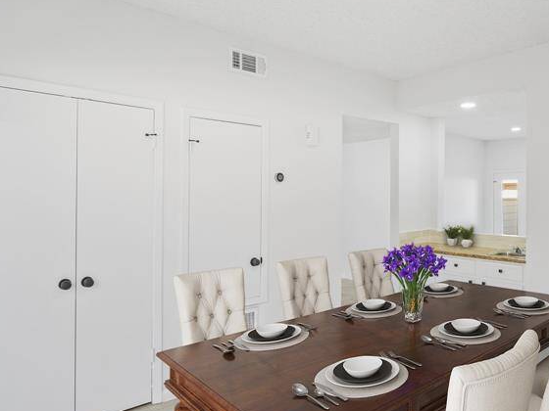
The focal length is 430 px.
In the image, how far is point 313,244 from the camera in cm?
399

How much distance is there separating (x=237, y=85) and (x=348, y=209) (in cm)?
449

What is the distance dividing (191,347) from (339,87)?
9.92 feet

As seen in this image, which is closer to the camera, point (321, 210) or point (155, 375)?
point (155, 375)

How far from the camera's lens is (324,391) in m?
1.42

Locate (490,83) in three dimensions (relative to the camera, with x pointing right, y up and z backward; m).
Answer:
(1.99, 1.12, -3.71)

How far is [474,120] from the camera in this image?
625cm

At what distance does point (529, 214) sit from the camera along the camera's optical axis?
3399 mm

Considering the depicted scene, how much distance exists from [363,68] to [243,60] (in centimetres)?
139

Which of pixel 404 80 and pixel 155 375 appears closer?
pixel 155 375

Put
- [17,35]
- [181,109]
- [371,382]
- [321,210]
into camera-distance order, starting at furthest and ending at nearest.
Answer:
[321,210] > [181,109] > [17,35] > [371,382]

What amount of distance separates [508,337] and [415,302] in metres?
0.45

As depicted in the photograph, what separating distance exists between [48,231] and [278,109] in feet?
6.36

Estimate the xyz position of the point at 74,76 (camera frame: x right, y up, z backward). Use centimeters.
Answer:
(-122, 81, -290)

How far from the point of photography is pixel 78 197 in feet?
9.59

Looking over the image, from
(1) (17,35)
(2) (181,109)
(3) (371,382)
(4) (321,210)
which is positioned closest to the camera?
(3) (371,382)

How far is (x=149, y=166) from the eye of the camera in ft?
10.3

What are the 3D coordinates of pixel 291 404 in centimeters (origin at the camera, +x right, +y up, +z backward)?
(6, -62, -138)

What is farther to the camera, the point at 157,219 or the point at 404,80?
the point at 404,80

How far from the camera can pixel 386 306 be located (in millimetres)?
2411

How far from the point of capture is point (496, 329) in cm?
198

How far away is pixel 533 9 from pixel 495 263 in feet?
8.65

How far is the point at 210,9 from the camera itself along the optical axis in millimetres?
3088
